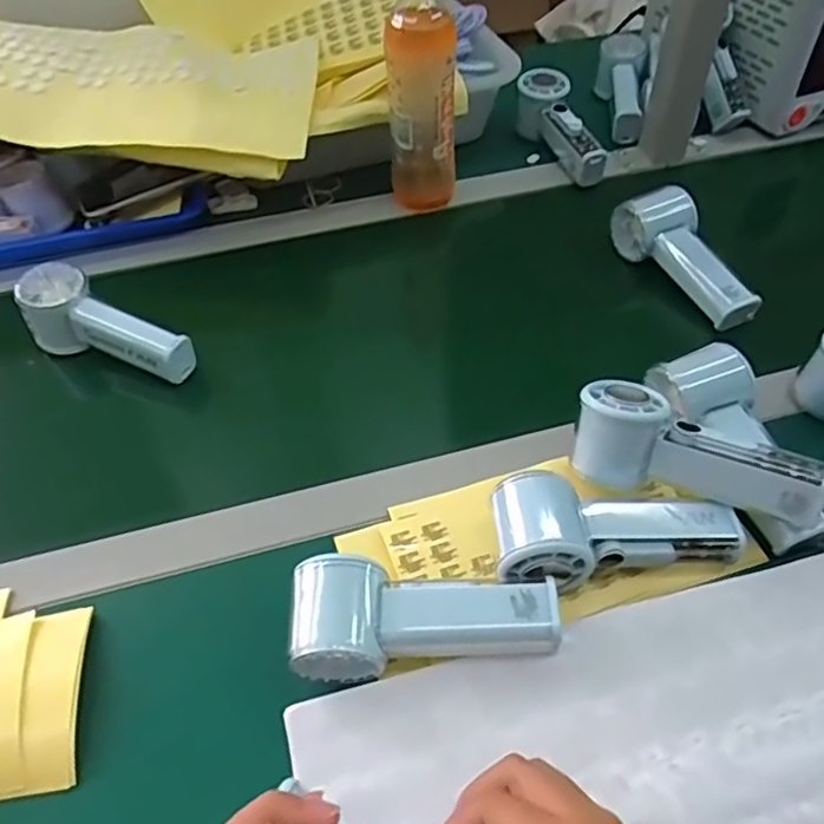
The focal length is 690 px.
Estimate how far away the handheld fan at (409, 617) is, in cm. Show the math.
Endpoints: (291, 617), (561, 619)
True span: about 15.7 cm
Span in the image = sqrt((561 - 291)^2 + (619 - 617)^2) = 270 px
Depth = focal length * true span / span in the image = 690 * 15.7 / 270 = 40.1 cm
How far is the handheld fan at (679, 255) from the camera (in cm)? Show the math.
Endpoints: (635, 197), (727, 330)
True span: about 14.5 cm
Span in the image = sqrt((727 - 635)^2 + (330 - 197)^2) = 162 px
Depth = focal length * true span / span in the image = 690 * 14.5 / 162 = 61.8 cm
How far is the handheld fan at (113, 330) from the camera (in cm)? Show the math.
Endpoints: (18, 280), (182, 383)
True span: about 15.9 cm
Span in the image = sqrt((182 - 18)^2 + (383 - 280)^2) = 194 px
Depth = focal length * true span / span in the image = 690 * 15.9 / 194 = 56.6 cm
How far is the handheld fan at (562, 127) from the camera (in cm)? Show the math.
Endpoints: (526, 70), (587, 187)
True span: about 14.5 cm
Span in the image = sqrt((587 - 526)^2 + (187 - 70)^2) = 132 px
Depth = focal length * true span / span in the image = 690 * 14.5 / 132 = 75.8 cm
